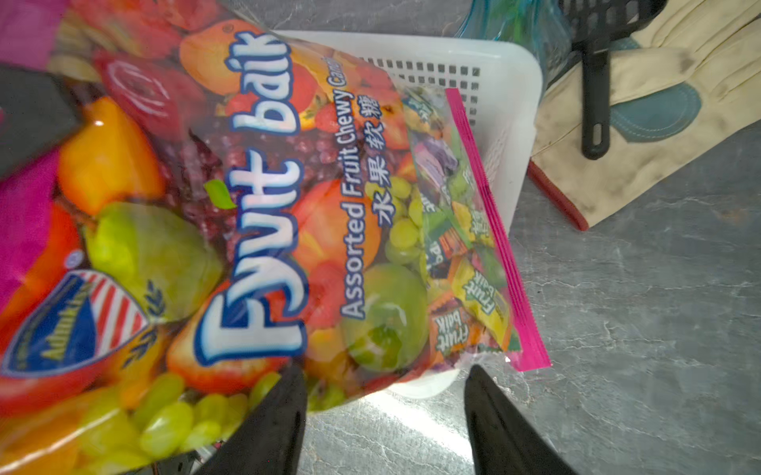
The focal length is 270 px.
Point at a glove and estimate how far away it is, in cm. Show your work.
Pixel: (685, 73)
Edge pixels: (615, 42), (691, 160)
Size in pixels = sqrt((691 - 615)^2 + (160 - 42)^2) = 140 px
Physical size: about 12.7 cm
Depth = focal length * physical size / size in pixels = 270 * 12.7 / 140 = 24.5 cm
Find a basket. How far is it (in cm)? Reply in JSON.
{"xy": [492, 70], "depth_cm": 20.8}
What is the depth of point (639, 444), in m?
0.223
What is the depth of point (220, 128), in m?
0.111
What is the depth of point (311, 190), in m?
0.111
